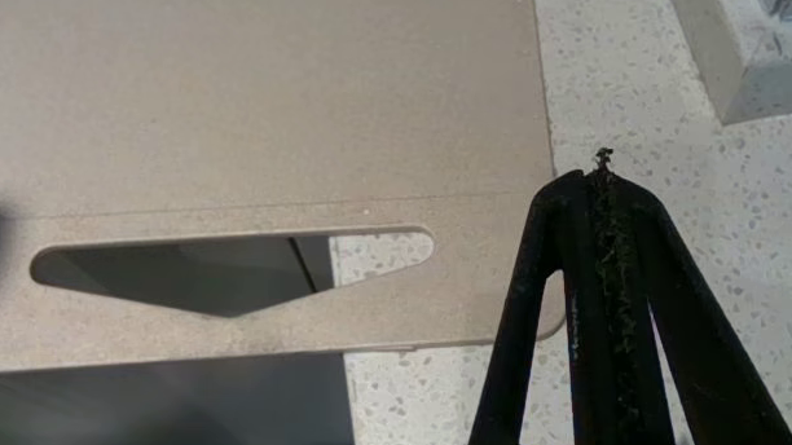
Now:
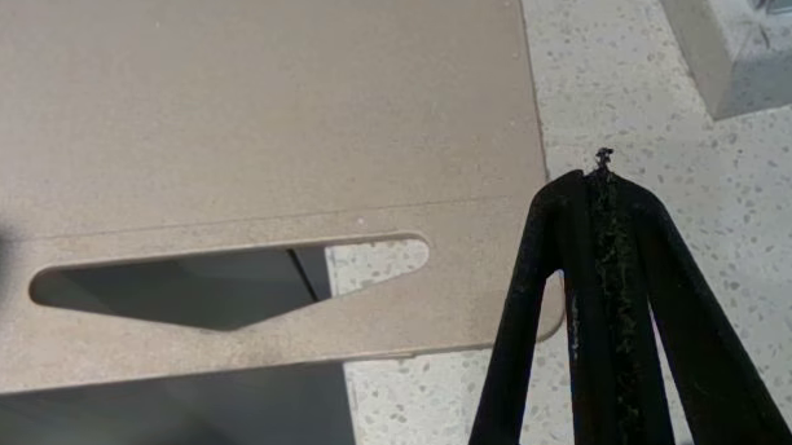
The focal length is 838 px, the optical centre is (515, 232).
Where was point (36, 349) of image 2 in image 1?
[35, 329]
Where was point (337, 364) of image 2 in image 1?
[337, 354]
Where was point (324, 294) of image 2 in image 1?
[325, 284]
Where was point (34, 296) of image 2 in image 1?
[35, 276]
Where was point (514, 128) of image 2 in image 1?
[522, 125]
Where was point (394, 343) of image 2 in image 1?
[395, 335]
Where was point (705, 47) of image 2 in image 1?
[717, 51]
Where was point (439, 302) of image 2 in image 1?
[442, 296]
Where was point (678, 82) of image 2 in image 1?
[688, 85]
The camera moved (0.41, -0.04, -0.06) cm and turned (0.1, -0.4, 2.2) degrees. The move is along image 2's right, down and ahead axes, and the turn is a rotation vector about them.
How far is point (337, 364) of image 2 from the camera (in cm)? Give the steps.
In image 1: (337, 354)
Lens distortion: small
Corrected for the turn = (337, 354) rotated by (-0.1, 0.4, -2.2) degrees = (348, 362)
Parallax in x = 348 − 337 = 11 px
Pixels from centre = 348 − 515 = -167 px
Depth = (focal length × move right − pixels from centre × move ahead) / parallax = (838 × 0.41 − (-167) × (-0.06)) / 11 = (343.58 − 10.02) / 11 = 333.56 / 11 = 30.3 cm
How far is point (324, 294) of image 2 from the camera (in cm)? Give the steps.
In image 1: (325, 284)
Lens distortion: small
Corrected for the turn = (325, 284) rotated by (-0.1, 0.4, -2.2) degrees = (333, 293)
Parallax in x = 333 − 324 = 9 px, too small to triangulate
Depth ≈ 32.5 cm
